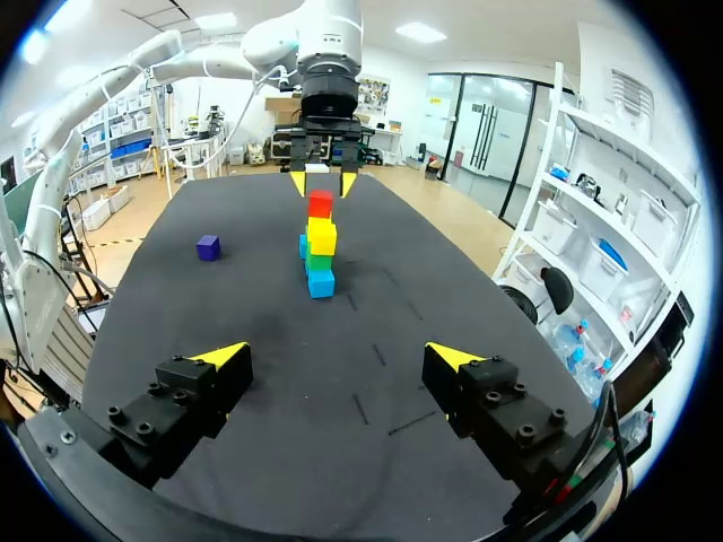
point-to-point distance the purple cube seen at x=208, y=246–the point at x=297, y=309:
0.18 meters
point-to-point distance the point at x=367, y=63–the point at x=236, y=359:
4.92 meters
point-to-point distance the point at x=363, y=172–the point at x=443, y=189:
1.38 meters
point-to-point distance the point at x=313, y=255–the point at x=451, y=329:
0.21 meters
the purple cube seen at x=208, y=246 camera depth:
0.34 meters
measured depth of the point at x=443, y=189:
3.67 meters
